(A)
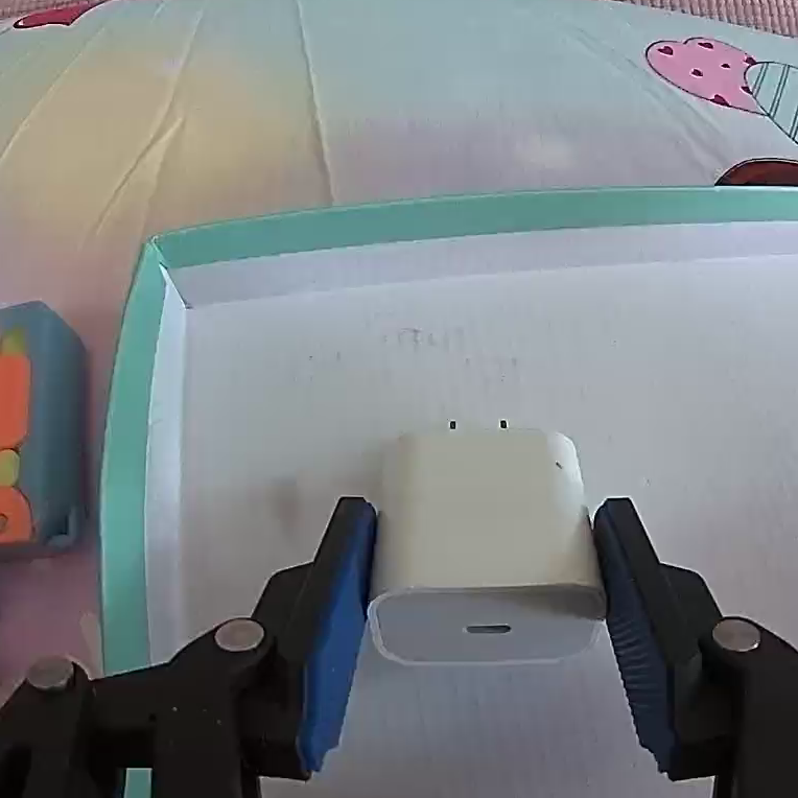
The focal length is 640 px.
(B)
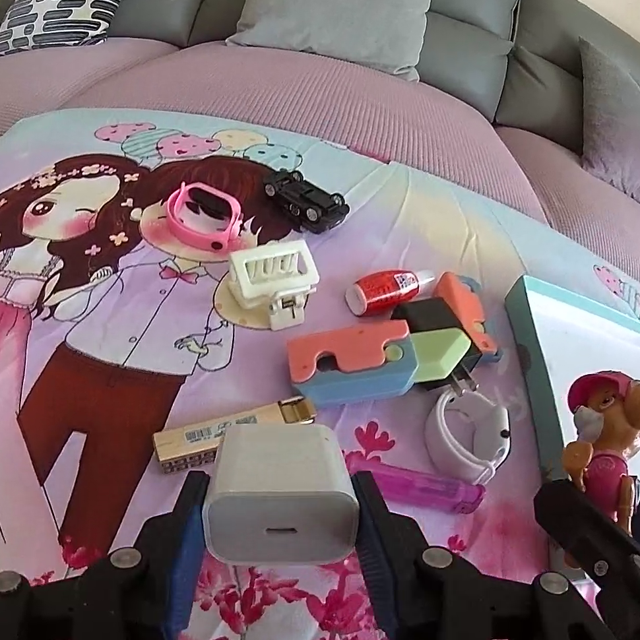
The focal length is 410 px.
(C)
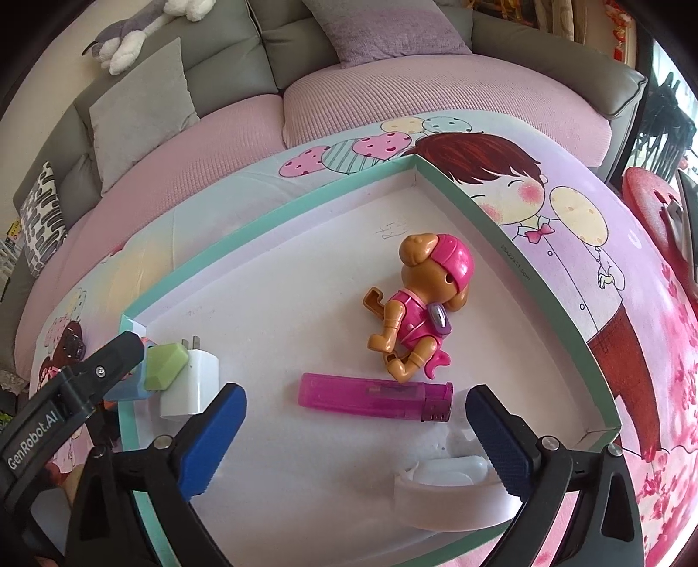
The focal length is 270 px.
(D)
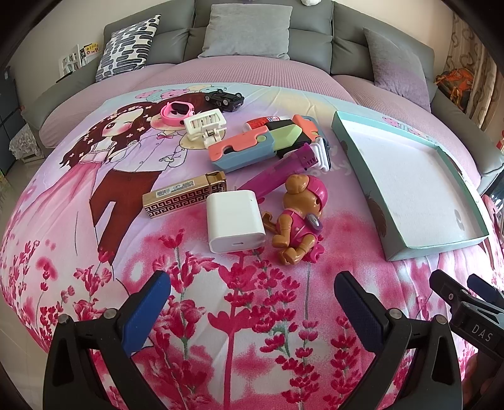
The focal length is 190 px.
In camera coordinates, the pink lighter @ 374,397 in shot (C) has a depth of 13 centimetres.
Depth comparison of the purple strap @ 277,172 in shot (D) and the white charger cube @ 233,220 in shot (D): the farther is the purple strap.
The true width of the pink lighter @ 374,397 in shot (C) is 2 centimetres.
